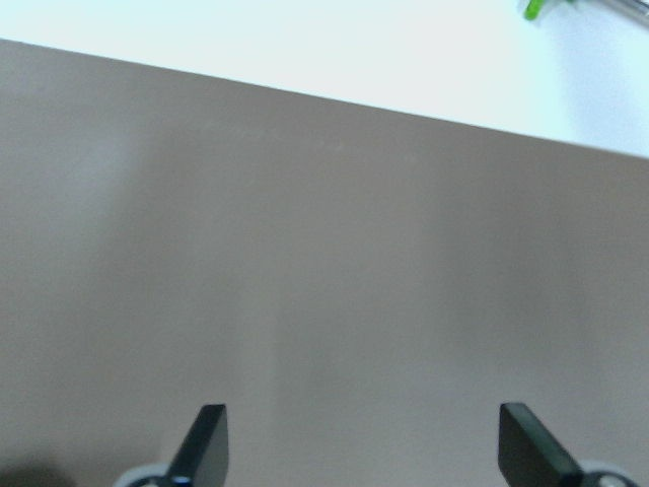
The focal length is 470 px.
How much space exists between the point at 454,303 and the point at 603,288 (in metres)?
0.10

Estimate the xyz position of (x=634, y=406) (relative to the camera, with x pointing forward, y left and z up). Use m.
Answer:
(0.255, -0.169, -0.090)

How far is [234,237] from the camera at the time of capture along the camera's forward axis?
0.793 ft

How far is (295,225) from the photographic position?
25.3cm

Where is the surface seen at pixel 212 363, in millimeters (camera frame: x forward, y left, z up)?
(213, 51, -55)

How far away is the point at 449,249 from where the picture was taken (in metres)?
0.27

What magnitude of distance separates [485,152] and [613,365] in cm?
15.0

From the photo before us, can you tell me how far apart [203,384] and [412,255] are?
0.426 ft

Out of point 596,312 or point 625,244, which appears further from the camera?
point 625,244

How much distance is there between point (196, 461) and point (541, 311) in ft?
0.72

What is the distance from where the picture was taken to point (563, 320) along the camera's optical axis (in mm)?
270

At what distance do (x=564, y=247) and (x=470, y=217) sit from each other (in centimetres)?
6.5

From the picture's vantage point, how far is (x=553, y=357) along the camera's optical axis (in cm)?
25.7

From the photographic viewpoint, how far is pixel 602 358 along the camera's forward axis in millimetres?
265

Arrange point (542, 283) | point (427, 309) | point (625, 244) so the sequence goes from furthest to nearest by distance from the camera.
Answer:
point (625, 244) > point (542, 283) > point (427, 309)

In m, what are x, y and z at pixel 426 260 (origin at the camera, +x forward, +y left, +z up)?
(0.265, -0.057, -0.010)

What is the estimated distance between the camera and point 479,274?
27.1cm

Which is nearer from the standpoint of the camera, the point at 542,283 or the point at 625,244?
the point at 542,283

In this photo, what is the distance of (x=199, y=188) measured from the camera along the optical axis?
249 mm

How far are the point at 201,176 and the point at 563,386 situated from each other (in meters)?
0.22

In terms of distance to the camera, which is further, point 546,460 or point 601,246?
point 601,246

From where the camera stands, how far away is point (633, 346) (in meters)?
0.27

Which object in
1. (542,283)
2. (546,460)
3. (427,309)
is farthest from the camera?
(542,283)
